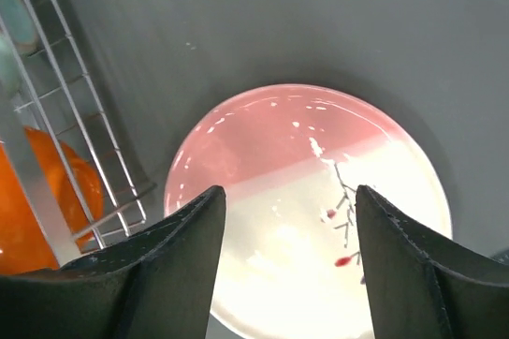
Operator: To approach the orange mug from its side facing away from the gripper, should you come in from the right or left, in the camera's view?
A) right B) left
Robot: B)
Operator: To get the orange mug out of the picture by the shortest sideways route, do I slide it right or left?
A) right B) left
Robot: B)
